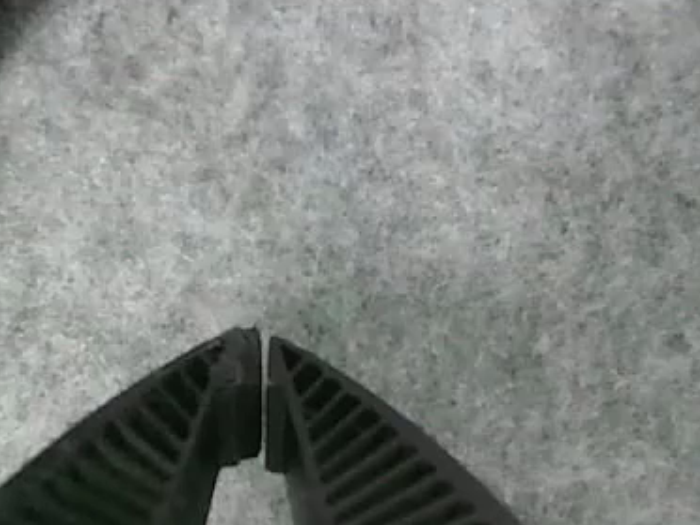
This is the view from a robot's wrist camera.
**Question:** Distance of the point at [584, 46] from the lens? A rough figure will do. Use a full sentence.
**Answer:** The distance between the lens and the point at [584, 46] is 19 cm.

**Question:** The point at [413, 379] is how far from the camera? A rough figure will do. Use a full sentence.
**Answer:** The point at [413, 379] appears at a camera distance of 18 cm.

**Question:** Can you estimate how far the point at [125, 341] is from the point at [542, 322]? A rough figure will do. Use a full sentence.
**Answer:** Going straight from the point at [542, 322] to the point at [125, 341] covers 9 cm.

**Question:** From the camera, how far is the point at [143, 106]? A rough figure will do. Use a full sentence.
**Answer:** From where the picture was taken, the point at [143, 106] is about 18 cm away.

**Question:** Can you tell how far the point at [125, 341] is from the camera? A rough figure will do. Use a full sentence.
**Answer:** The distance between the lens and the point at [125, 341] is 17 cm.

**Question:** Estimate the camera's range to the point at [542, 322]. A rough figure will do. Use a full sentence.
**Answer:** Measured from the camera, the point at [542, 322] is 19 cm away.

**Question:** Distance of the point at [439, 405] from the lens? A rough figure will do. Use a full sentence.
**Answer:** Relative to the camera, the point at [439, 405] sits at a depth of 18 cm.

